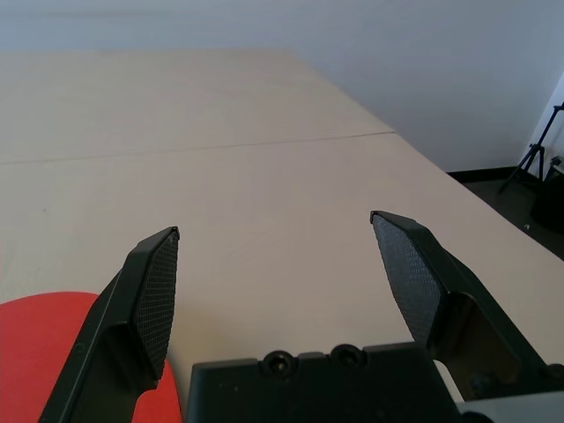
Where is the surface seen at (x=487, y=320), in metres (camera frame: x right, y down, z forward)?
(0.046, 0.024, 0.075)

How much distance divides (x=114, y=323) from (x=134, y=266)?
0.020m

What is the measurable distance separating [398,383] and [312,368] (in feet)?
0.049

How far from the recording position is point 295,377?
0.061 m

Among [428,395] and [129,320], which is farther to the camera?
[129,320]

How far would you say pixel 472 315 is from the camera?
8.1 centimetres

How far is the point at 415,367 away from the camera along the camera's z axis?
0.061 metres

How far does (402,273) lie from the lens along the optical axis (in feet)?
0.356

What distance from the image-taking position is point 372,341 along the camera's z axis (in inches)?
8.41

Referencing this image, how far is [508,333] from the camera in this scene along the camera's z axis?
2.84 inches

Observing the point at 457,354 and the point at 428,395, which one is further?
the point at 457,354

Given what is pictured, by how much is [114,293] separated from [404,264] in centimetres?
8.3

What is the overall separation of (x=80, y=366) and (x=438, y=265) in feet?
0.288

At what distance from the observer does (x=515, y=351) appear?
0.068 meters

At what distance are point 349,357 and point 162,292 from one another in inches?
2.47

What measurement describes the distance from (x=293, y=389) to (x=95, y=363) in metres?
0.044

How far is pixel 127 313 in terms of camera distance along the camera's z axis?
8.2 centimetres

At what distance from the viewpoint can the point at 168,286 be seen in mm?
112

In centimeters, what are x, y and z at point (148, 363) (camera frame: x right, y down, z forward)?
(-3.3, 3.9, 9.0)

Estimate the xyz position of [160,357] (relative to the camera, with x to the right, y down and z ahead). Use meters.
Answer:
(-0.033, 0.041, 0.098)

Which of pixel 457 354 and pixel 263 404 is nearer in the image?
pixel 263 404
